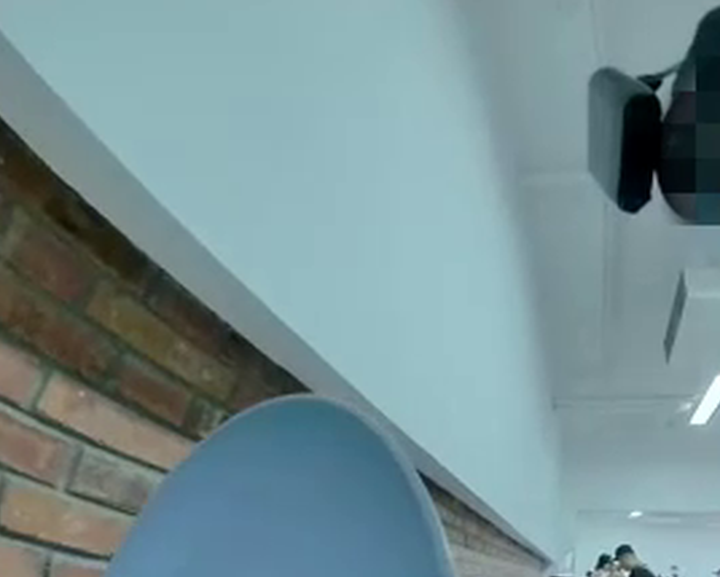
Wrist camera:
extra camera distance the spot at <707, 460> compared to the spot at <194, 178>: 282 centimetres
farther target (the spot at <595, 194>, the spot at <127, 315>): the spot at <595, 194>
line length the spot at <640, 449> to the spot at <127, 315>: 489 centimetres
